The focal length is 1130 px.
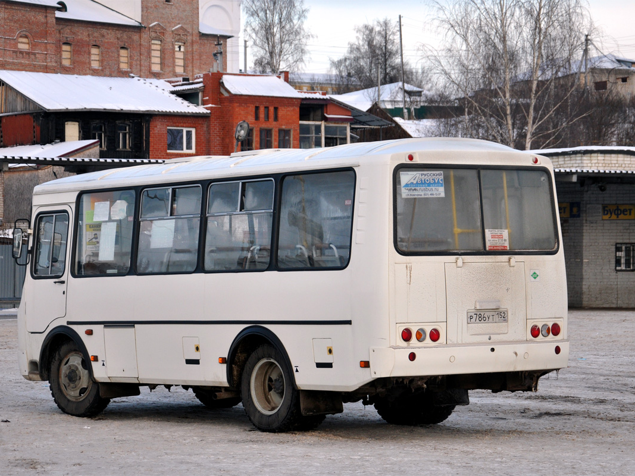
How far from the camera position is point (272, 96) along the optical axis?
68.0 m

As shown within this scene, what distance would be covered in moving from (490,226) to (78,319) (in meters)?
4.77

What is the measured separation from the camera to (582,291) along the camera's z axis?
109 ft

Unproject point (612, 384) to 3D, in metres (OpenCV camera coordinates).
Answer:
(3.78, 1.88, 14.55)

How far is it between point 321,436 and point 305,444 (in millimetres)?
522

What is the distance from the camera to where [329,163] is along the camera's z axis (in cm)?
992

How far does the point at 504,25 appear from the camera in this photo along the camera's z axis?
48647 mm

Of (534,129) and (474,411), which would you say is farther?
(534,129)

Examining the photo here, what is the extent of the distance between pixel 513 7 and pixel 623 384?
36395mm

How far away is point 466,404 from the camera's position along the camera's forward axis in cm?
1056

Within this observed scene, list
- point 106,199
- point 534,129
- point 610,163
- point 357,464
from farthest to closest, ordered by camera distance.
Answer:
point 534,129 > point 610,163 > point 106,199 > point 357,464

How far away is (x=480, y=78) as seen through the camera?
5061cm

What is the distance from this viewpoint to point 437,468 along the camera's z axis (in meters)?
8.28

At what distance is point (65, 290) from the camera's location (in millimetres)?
12410

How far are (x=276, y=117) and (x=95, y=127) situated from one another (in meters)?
11.5

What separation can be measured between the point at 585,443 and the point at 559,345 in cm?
96

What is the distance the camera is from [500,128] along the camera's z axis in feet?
177

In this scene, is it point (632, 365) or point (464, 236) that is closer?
point (464, 236)

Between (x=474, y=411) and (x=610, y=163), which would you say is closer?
(x=474, y=411)

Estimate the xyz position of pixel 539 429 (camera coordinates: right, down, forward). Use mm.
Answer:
(2074, 1788, 10584)

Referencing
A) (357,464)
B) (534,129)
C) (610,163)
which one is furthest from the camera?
(534,129)

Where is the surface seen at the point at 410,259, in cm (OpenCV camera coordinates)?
(78, 18, 945)

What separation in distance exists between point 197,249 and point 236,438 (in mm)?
2018
